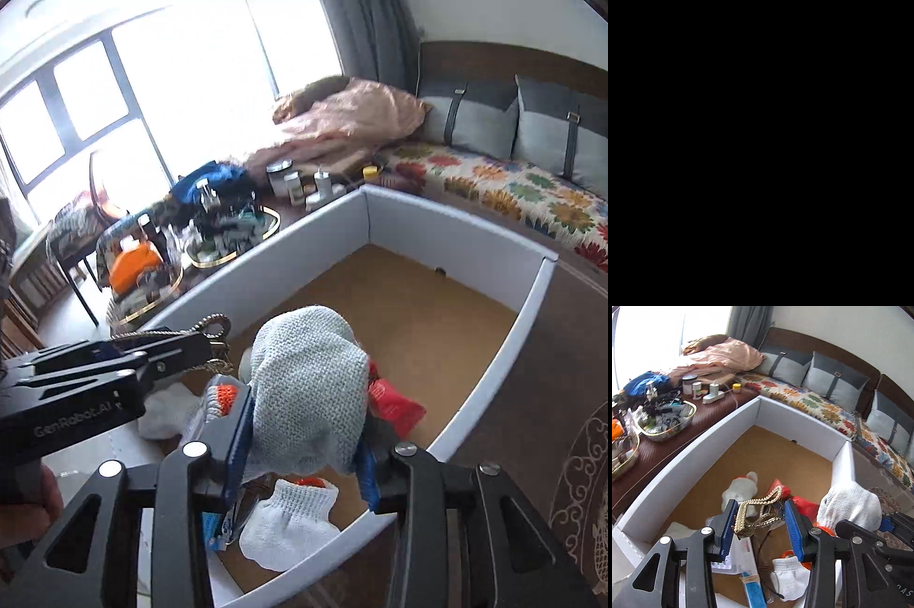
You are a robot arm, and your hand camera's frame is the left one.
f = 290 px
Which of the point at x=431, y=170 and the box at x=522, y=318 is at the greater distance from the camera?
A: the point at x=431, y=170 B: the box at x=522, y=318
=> A: the point at x=431, y=170
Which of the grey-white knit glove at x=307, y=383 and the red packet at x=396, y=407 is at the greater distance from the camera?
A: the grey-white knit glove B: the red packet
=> B: the red packet
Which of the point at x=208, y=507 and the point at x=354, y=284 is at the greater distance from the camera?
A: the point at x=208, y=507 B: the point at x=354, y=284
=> B: the point at x=354, y=284
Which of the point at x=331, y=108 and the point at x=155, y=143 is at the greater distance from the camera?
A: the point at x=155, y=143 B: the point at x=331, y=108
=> A: the point at x=155, y=143
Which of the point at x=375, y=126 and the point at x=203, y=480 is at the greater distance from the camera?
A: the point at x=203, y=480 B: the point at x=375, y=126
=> B: the point at x=375, y=126
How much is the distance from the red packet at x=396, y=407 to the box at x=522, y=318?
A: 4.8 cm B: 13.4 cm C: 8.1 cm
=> B: 13.4 cm
